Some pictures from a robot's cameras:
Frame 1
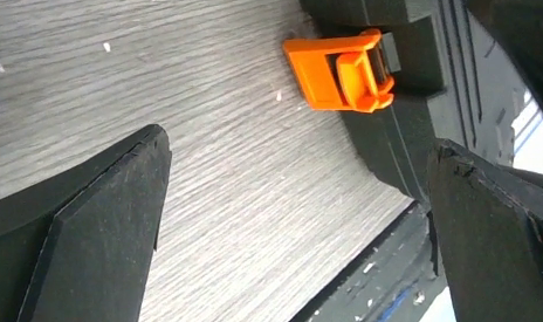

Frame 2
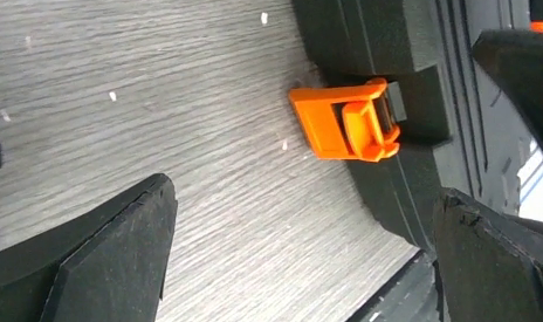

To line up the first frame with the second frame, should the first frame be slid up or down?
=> Down
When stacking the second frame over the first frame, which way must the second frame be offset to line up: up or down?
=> Up
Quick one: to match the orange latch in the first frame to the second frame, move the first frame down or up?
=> Down
